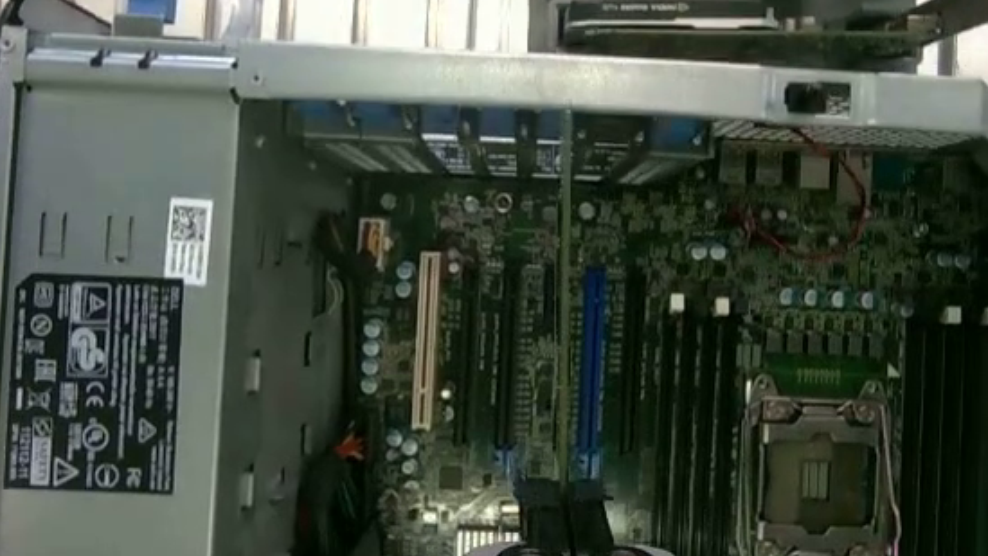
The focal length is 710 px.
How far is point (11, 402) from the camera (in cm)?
20.8
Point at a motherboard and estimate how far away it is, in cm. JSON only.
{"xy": [684, 342], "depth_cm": 35.5}
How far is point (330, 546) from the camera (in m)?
0.286
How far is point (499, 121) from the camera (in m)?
0.242
